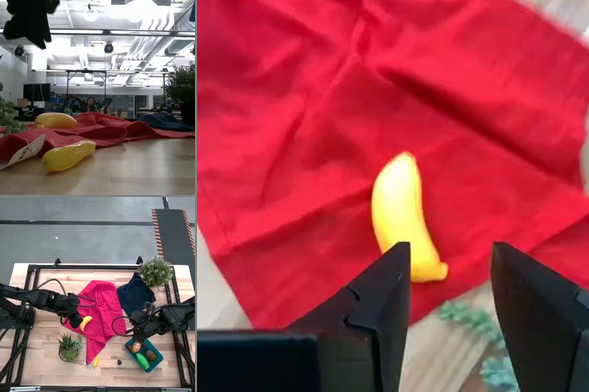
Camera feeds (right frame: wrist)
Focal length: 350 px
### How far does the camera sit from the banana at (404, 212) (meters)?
0.248 meters

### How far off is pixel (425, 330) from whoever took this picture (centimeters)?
26.9 centimeters

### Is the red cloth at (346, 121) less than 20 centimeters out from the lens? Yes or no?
No

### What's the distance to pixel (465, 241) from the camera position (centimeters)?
27.9 centimeters

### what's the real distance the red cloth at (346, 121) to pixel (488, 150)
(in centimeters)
11.5 centimeters

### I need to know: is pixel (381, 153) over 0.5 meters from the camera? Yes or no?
No

